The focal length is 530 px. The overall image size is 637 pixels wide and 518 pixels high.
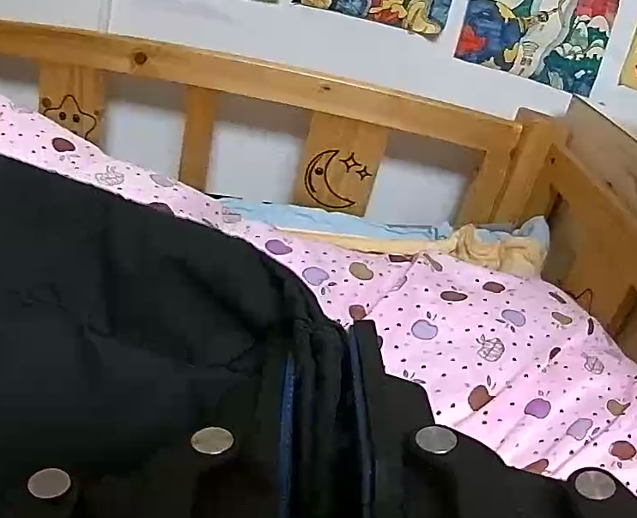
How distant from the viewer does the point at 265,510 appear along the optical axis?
67mm

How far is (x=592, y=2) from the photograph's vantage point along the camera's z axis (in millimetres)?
694

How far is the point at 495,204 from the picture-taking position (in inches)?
31.89

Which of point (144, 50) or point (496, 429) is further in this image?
point (144, 50)

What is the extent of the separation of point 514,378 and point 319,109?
0.543 meters

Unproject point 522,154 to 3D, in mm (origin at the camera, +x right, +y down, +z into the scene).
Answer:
(311, -154, 750)

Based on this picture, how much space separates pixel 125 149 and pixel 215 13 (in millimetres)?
270

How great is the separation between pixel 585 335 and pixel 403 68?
546 mm

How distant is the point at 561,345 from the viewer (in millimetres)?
336

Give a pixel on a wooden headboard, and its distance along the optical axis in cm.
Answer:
(309,104), 74.4 cm

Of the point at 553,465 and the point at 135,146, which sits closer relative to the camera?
the point at 553,465

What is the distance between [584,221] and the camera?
24.97 inches

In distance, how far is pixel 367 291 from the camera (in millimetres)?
365

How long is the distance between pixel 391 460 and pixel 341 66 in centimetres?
76.7

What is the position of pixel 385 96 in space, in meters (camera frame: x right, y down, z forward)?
(0.099, -0.234, 0.736)

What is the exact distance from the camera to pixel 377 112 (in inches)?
29.42

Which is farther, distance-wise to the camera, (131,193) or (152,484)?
(131,193)

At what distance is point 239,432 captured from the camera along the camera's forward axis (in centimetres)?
8.2
